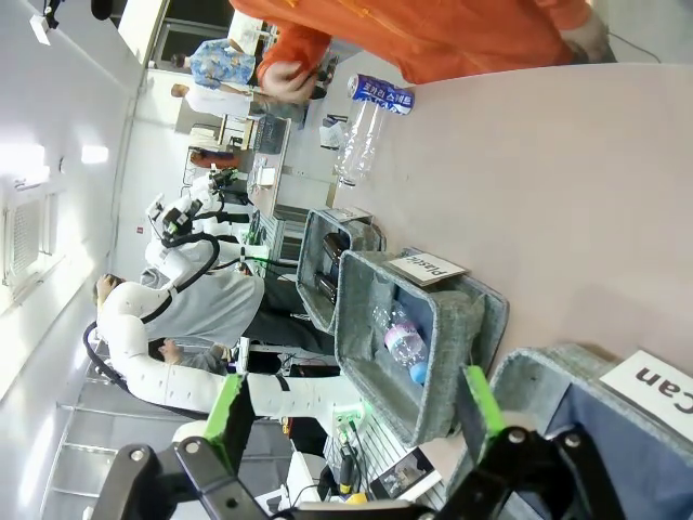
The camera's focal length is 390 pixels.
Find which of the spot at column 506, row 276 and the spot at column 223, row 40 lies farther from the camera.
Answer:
the spot at column 223, row 40
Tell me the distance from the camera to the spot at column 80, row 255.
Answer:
11.9 feet
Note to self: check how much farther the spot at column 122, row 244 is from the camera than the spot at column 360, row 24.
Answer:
14.8 feet
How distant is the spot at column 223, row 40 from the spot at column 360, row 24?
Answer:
12.4 feet
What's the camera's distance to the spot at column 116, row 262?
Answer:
16.8 feet
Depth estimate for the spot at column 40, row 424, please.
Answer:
8.3 feet
